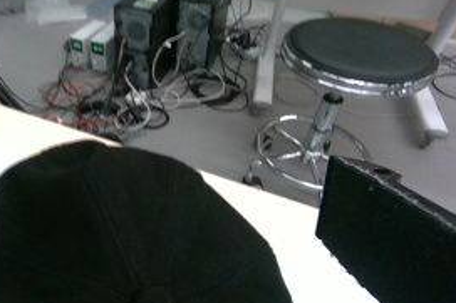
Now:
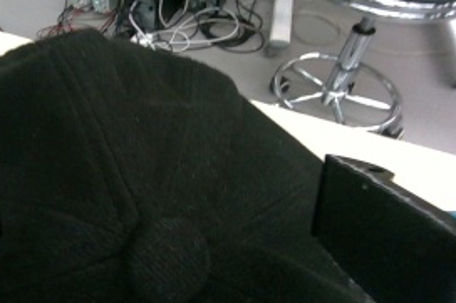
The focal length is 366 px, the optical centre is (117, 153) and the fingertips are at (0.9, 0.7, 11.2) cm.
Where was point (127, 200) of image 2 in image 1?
[131, 275]
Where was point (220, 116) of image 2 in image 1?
[192, 209]
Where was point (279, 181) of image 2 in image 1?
[230, 256]
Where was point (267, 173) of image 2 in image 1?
[222, 250]
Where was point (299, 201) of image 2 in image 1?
[243, 270]
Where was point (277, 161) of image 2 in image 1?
[230, 242]
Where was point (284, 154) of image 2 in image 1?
[235, 236]
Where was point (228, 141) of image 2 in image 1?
[197, 228]
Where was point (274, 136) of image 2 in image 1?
[230, 222]
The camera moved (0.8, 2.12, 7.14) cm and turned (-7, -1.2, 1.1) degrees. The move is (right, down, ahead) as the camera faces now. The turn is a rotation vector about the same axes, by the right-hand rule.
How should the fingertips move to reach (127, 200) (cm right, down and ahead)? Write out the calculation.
Same point in image 1: (131, 275)
Lens distortion: small, but there's too little parallax to triangulate reliably
Depth by eye ≈ 9.0 cm
Right of the camera = (x − centre x) × depth ÷ focal length = (127 − 117) × 9.0 ÷ 366 = 0.2 cm
Down from the camera = (y − centre y) × depth ÷ focal length = (200 − 153) × 9.0 ÷ 366 = 1.2 cm
From the fingertips = (right, down, depth) − fingertips = (0.2, 1.2, 9.0) − (0.9, 0.7, 11.2) = (-0.7, 0.5, -2.2) cm
Between the fingers? yes
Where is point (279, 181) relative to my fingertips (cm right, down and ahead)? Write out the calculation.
Same point in image 1: (230, 256)
Lens distortion: small
With the camera's turn undone = (230, 256) rotated by (7, 1.2, -1.1) degrees = (237, 207)
Disparity in x = 237 − 279 = -42 px
Pixels from centre = 237 − 117 = 120 px
Depth = (focal length × move right − pixels from centre × move ahead) ÷ disparity = (366 × 0.8 − 120 × 7.14) ÷ (-42) = (292.8 − 856.8) ÷ (-42) = -564 ÷ (-42) = 13.4 cm
Right of the camera = (x − centre x) × depth ÷ focal length = (279 − 117) × 13.4 ÷ 366 = 5.9 cm
Down from the camera = (y − centre y) × depth ÷ focal length = (181 − 153) × 13.4 ÷ 366 = 1.0 cm
From the fingertips = (right, down, depth) − fingertips = (5.9, 1.0, 13.4) − (0.9, 0.7, 11.2) = (5.0, 0.3, 2.2) cm
Between the fingers? no
